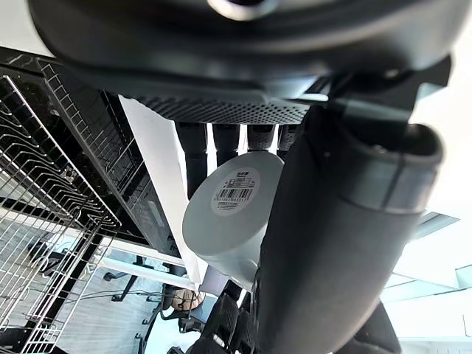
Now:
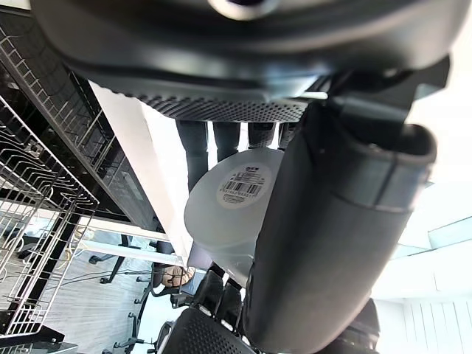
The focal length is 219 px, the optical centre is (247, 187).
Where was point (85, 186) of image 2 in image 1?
[111, 208]
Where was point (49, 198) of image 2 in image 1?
[77, 219]
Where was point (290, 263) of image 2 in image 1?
on the gripper
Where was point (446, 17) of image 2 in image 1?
on the gripper
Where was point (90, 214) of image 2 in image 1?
[112, 236]
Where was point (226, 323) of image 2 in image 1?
out of view
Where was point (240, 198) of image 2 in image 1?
moved
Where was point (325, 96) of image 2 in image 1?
on the gripper
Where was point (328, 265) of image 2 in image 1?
on the gripper
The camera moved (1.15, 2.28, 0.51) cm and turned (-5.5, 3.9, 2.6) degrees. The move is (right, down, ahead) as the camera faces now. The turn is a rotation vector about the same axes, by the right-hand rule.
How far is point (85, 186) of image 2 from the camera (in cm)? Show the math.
Same point in image 1: (111, 208)
Lens distortion: small
Corrected for the turn = (111, 208) rotated by (5.5, -3.9, -2.6) degrees = (91, 194)
Parallax in y = 194 - 186 = 8 px, too small to triangulate
Depth by eye ~ 53.9 cm
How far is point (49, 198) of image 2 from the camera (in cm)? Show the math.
Same point in image 1: (77, 219)
Lens distortion: small
Corrected for the turn = (77, 219) rotated by (5.5, -3.9, -2.6) degrees = (55, 207)
Parallax in y = 207 - 198 = 9 px, too small to triangulate
Depth by eye ~ 56.2 cm
